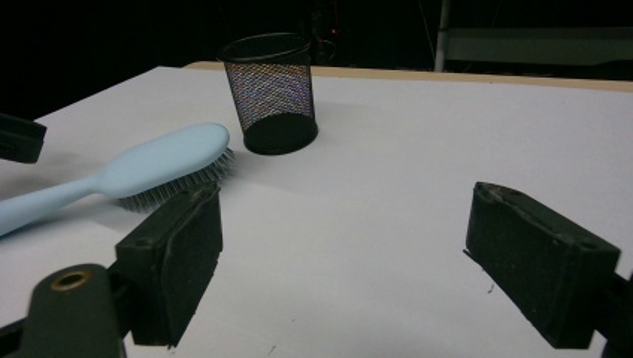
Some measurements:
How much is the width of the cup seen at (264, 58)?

7.4 centimetres

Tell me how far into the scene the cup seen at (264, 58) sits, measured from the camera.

27.0 centimetres

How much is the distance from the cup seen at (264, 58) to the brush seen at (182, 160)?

10.8 centimetres

